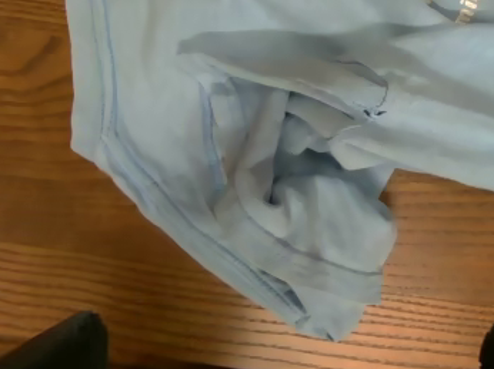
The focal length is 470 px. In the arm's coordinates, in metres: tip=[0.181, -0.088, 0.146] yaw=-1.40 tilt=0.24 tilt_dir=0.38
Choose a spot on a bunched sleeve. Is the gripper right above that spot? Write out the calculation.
Bunched sleeve: at (303, 208)
Spot straight below the gripper: (310, 192)
Error right in the image ≈ -0.003 m
Error up in the image ≈ -0.006 m
Image right, in the arm's axes = (cos(yaw), sin(yaw)) = (cos(-1.40), sin(-1.40)) = (0.170, -0.985)
Image up, in the arm's axes = (-sin(yaw), cos(yaw)) = (0.985, 0.170)
Move = error right × image right + error up × image up = -0.003 × (0.170, -0.985) + (-0.006) × (0.985, 0.170) = (-0.006, 0.002) m
Goal = tip + move = (0.181, -0.088) + (-0.006, 0.002) = (0.175, -0.086) m
Distance to move = √((-0.006)² + 0.002²) = 0.006 m
Lined up (within 0.02 m)? 0.006 < 0.02, so yes
